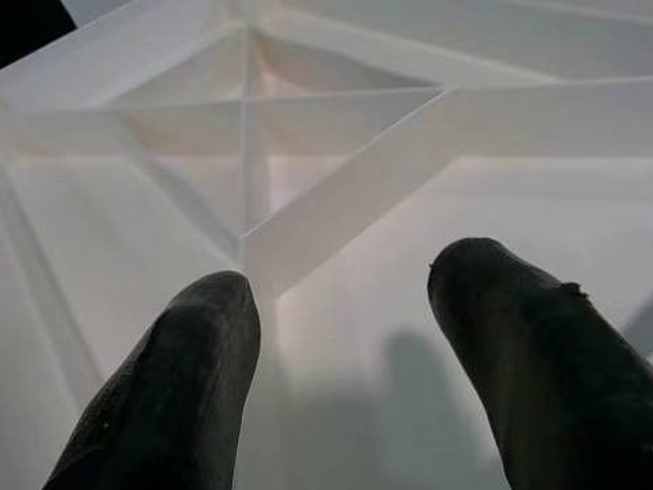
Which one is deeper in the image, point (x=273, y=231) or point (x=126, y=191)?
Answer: Point (x=126, y=191)
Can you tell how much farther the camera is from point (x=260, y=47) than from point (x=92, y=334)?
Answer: 5.3 in
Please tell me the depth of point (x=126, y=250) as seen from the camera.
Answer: 8.0 in
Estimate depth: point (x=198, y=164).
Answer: 9.7 in
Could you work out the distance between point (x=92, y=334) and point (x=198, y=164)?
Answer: 4.0 in
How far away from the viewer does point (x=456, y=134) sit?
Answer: 7.9 in
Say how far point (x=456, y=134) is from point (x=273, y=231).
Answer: 3.1 in
